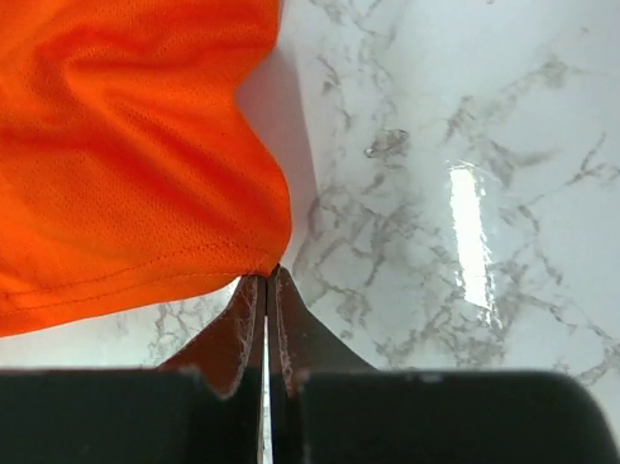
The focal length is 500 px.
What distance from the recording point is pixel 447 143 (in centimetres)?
15.1

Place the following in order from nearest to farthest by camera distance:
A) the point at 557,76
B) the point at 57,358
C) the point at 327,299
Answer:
1. the point at 557,76
2. the point at 327,299
3. the point at 57,358

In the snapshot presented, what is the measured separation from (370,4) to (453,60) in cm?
3.0

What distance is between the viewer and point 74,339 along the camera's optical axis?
0.185 m

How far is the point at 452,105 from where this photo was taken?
0.488 feet

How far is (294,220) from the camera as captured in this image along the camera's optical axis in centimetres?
16.3

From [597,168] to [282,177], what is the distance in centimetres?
9.2

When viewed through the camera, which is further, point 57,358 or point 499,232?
point 57,358

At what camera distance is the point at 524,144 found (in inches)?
5.82

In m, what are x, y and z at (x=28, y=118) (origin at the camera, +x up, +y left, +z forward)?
(0.038, 0.095, 0.158)

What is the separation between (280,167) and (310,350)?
0.083m

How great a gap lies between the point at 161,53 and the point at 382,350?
0.120m

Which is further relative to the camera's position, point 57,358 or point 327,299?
point 57,358

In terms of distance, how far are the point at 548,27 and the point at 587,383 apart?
107 mm

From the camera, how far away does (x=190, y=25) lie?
0.150 m

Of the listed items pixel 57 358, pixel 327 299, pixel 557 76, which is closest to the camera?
pixel 557 76

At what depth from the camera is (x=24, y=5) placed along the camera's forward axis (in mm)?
156

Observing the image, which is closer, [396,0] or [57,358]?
[396,0]

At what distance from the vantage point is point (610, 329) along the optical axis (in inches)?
6.06

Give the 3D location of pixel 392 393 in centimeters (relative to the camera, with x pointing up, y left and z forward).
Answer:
(-1.1, -0.6, 3.4)

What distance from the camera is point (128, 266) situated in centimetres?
16.1

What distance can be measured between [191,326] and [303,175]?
0.222 ft

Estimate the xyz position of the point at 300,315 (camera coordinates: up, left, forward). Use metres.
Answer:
(-0.018, 0.002, 0.106)
